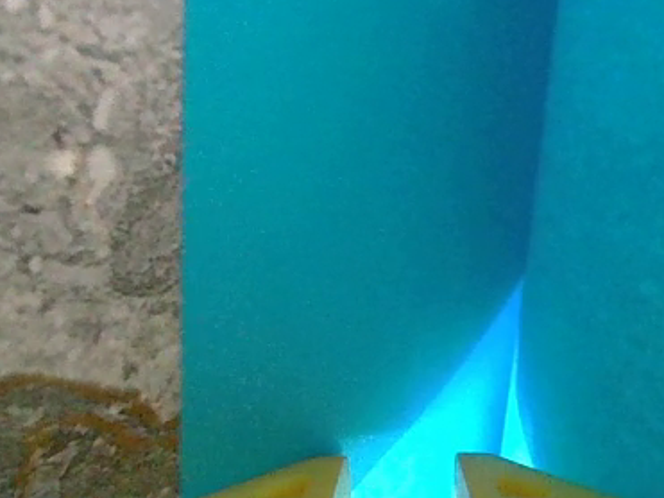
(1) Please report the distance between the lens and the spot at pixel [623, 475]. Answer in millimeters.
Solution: 75 millimeters
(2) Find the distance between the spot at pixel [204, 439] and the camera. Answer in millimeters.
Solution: 75 millimeters
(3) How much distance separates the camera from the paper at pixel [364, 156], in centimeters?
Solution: 7.0 centimeters
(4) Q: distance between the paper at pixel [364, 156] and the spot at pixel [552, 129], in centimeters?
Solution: 2.7 centimeters
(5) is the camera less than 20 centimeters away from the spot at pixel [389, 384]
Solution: Yep
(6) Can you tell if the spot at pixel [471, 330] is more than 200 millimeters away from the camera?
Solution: Nope
